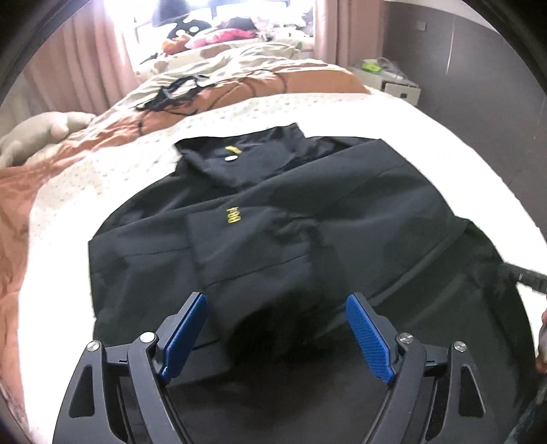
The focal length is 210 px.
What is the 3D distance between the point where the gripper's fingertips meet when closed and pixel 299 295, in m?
0.069

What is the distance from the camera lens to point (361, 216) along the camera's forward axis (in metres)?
0.253

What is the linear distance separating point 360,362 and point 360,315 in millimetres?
103

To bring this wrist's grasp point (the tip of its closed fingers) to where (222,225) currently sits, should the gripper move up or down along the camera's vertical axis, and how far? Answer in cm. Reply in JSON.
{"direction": "up", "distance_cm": 4.8}

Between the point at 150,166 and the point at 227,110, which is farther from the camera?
the point at 227,110

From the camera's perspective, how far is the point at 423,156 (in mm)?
358

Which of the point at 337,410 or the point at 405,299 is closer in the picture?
the point at 337,410

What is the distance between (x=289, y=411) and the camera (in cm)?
13.5

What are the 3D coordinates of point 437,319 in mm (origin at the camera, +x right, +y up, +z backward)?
(174, -88, -163)

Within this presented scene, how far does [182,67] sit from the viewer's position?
692 millimetres

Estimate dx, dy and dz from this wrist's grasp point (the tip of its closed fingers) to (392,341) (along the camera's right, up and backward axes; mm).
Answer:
(48, -8, 62)

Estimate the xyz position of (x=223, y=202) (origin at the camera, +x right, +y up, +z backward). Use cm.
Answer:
(-6.9, 4.6, -27.7)

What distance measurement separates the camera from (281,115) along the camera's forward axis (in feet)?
1.499

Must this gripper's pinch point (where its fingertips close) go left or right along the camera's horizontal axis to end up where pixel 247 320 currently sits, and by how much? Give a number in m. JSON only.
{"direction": "left", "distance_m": 0.024}

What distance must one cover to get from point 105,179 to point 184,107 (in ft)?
0.868

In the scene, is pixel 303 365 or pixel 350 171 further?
pixel 350 171

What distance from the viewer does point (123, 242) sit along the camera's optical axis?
240 mm

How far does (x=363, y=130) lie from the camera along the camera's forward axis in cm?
40.7

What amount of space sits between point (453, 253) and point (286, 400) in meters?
0.266

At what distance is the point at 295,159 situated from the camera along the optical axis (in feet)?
1.062

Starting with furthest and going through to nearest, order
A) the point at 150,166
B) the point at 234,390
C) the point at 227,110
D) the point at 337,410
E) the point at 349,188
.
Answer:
1. the point at 227,110
2. the point at 150,166
3. the point at 349,188
4. the point at 234,390
5. the point at 337,410

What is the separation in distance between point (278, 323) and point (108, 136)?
24.87 inches

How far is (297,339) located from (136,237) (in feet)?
0.793

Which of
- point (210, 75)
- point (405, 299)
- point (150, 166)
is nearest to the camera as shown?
point (405, 299)

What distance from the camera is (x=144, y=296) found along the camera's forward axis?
7.89 inches

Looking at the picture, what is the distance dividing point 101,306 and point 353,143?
1.607 ft

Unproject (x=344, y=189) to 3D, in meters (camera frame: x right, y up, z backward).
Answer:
(0.093, 0.063, -0.267)
